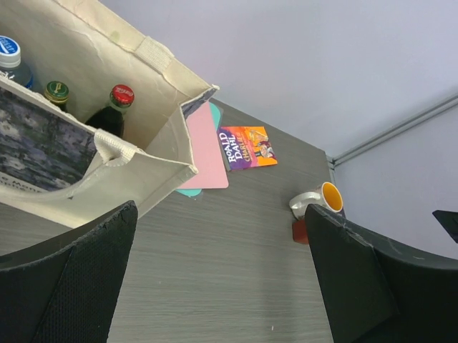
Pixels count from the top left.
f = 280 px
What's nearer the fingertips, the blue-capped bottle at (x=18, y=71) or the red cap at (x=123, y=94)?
the red cap

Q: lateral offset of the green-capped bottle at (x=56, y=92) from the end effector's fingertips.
left: 21.9 centimeters

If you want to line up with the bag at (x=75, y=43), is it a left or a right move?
left

